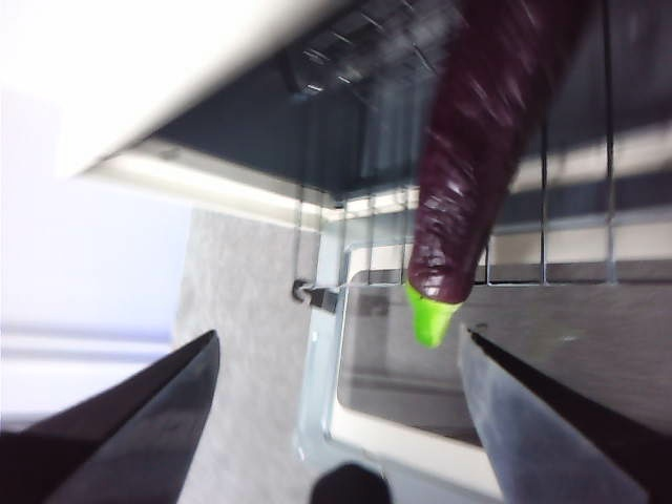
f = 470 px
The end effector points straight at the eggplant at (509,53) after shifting 0.055 metres right and 0.077 metres up.
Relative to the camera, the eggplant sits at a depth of 0.157 metres.
